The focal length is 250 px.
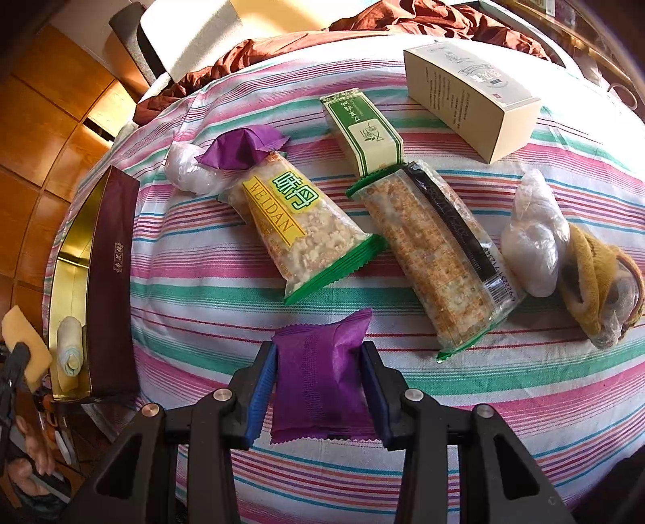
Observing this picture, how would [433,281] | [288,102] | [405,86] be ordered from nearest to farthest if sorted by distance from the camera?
[433,281] → [405,86] → [288,102]

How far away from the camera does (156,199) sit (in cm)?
22.9

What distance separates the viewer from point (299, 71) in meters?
0.21

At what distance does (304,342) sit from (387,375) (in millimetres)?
41

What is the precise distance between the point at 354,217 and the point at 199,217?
130 millimetres

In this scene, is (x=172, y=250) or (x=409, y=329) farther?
(x=172, y=250)

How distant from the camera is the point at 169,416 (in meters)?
0.07

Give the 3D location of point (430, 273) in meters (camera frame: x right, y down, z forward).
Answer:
(0.054, -0.004, 0.109)

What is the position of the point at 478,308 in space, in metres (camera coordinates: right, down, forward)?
(0.075, 0.013, 0.096)

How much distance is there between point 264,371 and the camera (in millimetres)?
92

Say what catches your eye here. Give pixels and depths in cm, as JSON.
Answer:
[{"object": "purple foil sachet", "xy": [319, 383], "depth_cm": 9.7}, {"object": "striped cloth", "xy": [202, 290], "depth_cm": 16.6}]

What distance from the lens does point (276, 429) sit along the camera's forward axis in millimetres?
98

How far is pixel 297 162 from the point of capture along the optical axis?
171mm

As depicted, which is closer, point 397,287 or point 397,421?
point 397,421

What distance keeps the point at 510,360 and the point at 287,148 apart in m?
0.21

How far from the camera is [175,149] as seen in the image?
0.553 ft

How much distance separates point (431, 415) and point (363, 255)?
0.09 meters

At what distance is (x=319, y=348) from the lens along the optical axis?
0.10 meters
